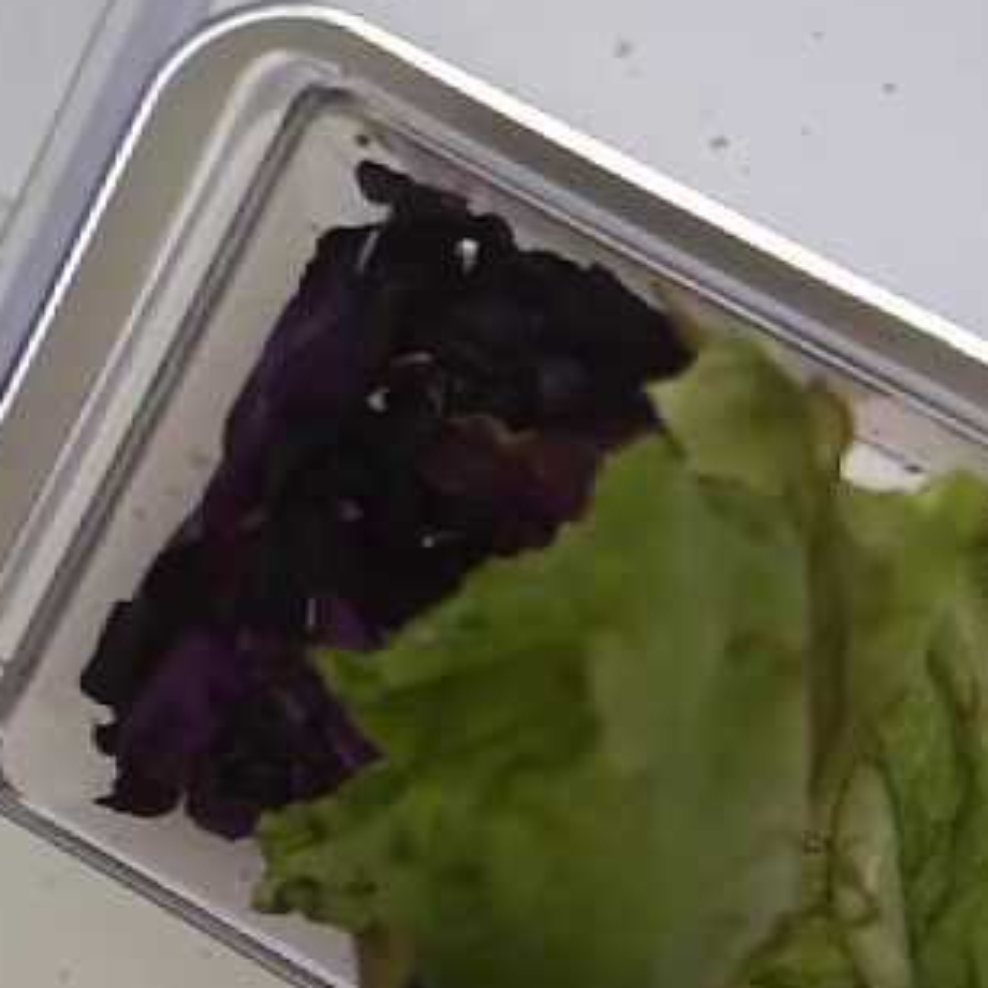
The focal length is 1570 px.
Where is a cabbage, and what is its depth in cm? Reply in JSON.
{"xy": [355, 494], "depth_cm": 27.8}
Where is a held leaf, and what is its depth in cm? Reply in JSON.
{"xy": [609, 764], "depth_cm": 9.2}
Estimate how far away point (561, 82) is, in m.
0.296
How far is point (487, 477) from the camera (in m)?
0.274
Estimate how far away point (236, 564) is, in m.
0.282
